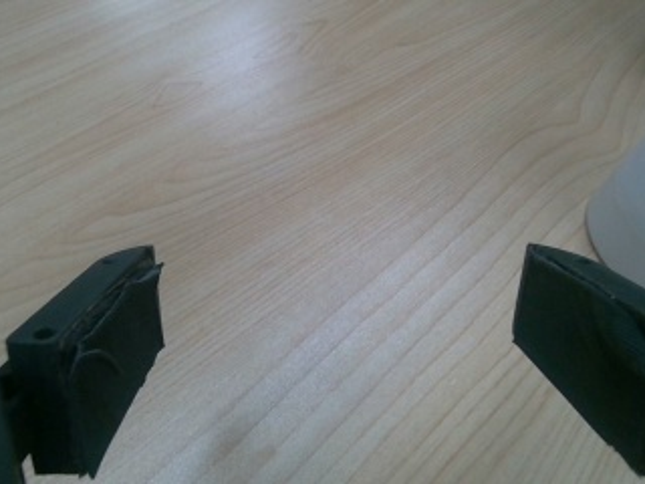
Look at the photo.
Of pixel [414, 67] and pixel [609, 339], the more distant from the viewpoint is pixel [414, 67].
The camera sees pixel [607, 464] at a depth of 15.5 centimetres.
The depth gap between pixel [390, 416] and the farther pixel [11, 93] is 7.6 centimetres.
